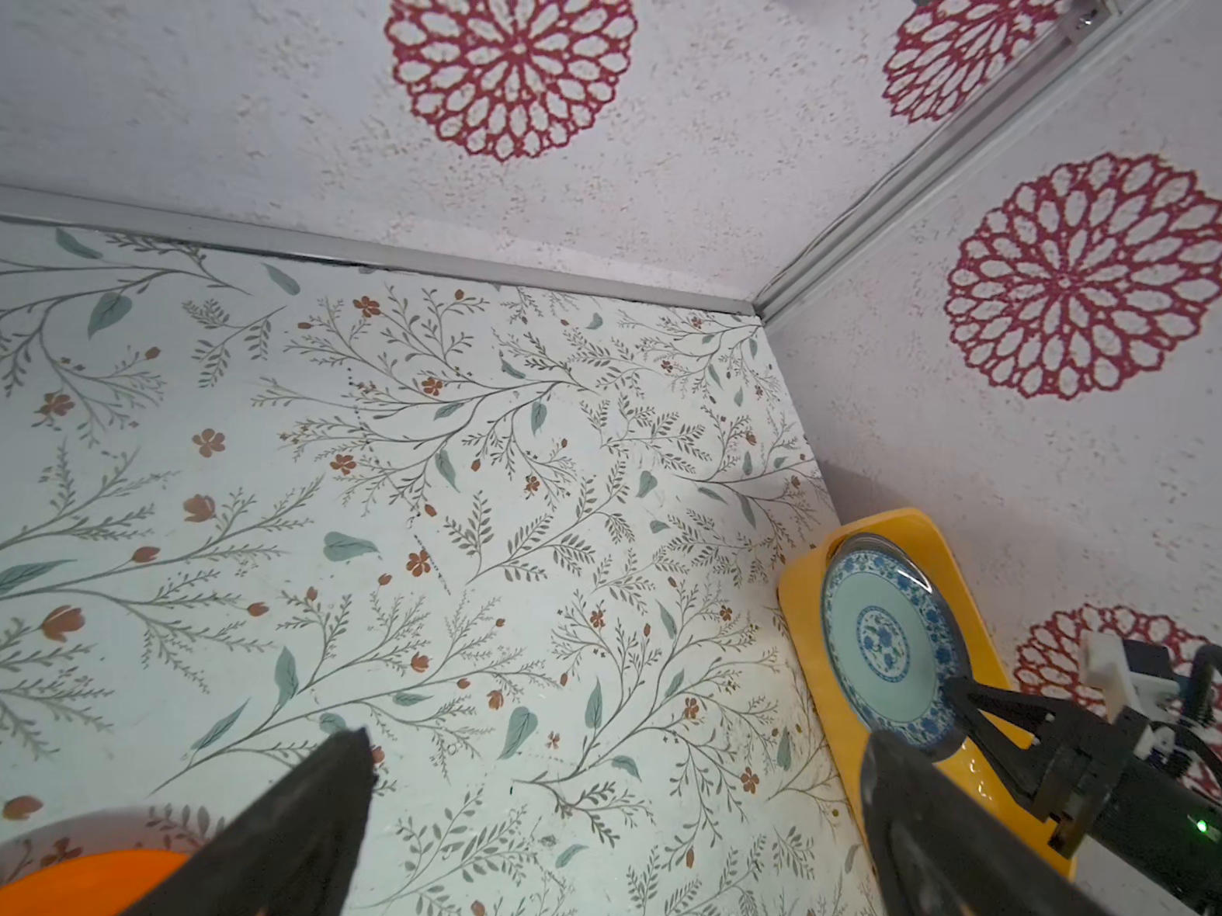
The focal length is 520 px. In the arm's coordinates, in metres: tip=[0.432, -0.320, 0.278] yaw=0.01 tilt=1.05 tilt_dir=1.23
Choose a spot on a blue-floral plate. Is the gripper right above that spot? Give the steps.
Blue-floral plate: pixel (893, 642)
Where the gripper would land: (365, 760)
Gap right in the image ≈ 0.360 m
Gap up in the image ≈ 0.073 m
Image right, in the arm's axes = (cos(yaw), sin(yaw)) = (cos(0.01), sin(0.01)) = (1.000, 0.010)
Image up, in the arm's axes = (-sin(yaw), cos(yaw)) = (-0.010, 1.000)
Move = gap right × image right + gap up × image up = 0.360 × (1.000, 0.010) + 0.073 × (-0.010, 1.000) = (0.359, 0.077) m
New position = tip + move = (0.432, -0.320) + (0.359, 0.077) = (0.791, -0.243) m
Distance to move = √(0.359² + 0.077²) = 0.367 m
Lined up (within 0.02 m)? 0.367 ≥ 0.02, so no
